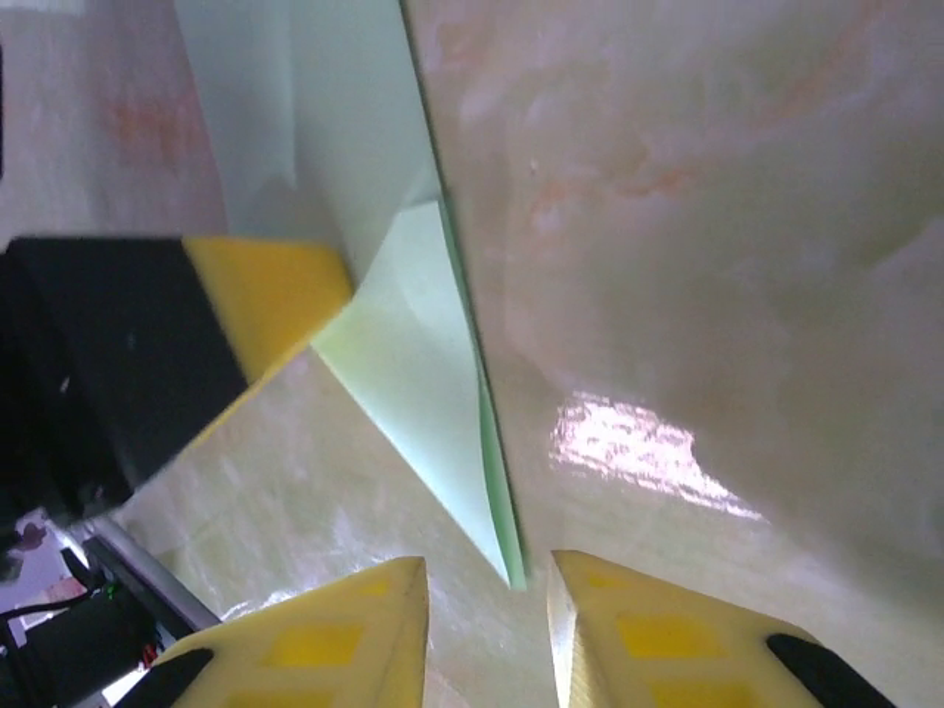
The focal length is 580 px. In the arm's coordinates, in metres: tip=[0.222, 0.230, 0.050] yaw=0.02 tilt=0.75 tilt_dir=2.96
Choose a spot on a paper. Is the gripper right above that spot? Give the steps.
Paper: pixel (401, 350)
Where the gripper would land: (608, 487)
Error right in the picture ~ -0.061 m
Error up in the picture ~ 0.019 m
Picture right, in the arm's axes = (cos(yaw), sin(yaw)) = (cos(0.02), sin(0.02)) = (1.000, 0.020)
Picture up, in the arm's axes = (-sin(yaw), cos(yaw)) = (-0.020, 1.000)
Move = error right * picture right + error up * picture up = -0.061 * (1.000, 0.020) + 0.019 * (-0.020, 1.000) = (-0.061, 0.018) m
Goal = tip + move = (0.222, 0.230) + (-0.061, 0.018) = (0.161, 0.248) m
Length of the move = sqrt((-0.061)**2 + 0.018**2) = 0.064 m
Lined up (within 0.02 m)? 0.064 >= 0.02, so no
